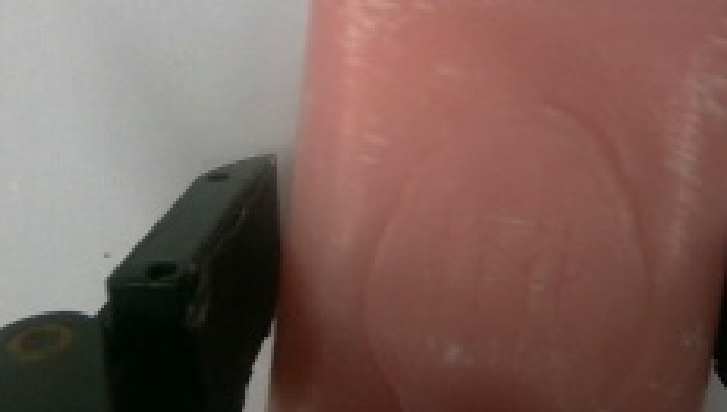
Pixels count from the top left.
Operator: Give me the depth of the pink soap bar near (508, 256).
Robot: Approximately 0.066 m.
Operator: Give me the range from the camera to pixel (539, 344).
Robot: Estimated at 0.067 m.
Operator: Nearer to camera: pixel (225, 228), or pixel (61, 99)?
Robot: Pixel (225, 228), it seems.
